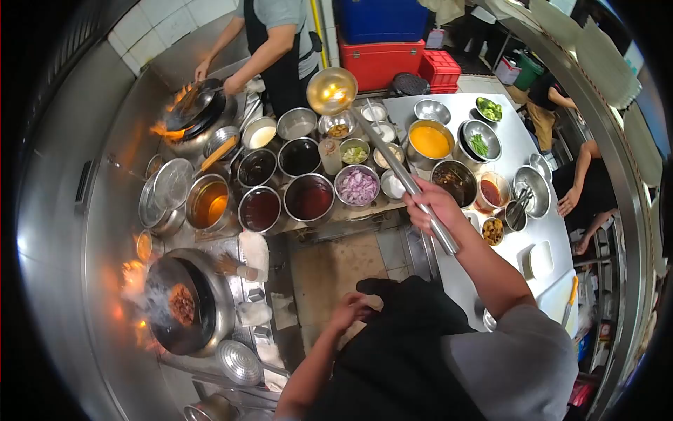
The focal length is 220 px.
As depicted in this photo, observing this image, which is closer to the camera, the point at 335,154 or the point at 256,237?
the point at 335,154

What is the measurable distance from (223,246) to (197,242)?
0.631 feet

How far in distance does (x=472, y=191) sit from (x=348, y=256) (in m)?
1.079

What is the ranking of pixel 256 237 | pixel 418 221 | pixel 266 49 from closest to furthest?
pixel 418 221
pixel 266 49
pixel 256 237

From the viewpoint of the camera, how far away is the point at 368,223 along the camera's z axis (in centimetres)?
131.7

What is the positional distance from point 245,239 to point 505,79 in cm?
342.9

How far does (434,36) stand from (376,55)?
157.8 cm

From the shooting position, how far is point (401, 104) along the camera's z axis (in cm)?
83.4

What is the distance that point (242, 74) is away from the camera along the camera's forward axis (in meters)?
0.639

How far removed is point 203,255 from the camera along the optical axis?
2.860ft

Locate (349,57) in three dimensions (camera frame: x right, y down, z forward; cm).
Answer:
(2.0, -118.1, 139.6)

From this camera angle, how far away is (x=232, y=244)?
893mm

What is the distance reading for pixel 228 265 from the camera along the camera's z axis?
2.754 feet

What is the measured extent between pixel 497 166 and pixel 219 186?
59.46 inches

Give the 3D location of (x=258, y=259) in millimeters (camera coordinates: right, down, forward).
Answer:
(-352, 202, 788)

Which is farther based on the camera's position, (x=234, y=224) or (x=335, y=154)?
(x=234, y=224)

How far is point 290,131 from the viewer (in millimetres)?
945

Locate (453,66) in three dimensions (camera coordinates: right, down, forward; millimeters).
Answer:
(946, -1255, 1444)

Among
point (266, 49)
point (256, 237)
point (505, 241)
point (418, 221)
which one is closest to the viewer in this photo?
point (418, 221)

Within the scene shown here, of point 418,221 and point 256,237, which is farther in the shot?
point 256,237

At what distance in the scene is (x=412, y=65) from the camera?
1544 mm

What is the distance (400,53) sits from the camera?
1389 mm

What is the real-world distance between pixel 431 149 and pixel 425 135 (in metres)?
0.062
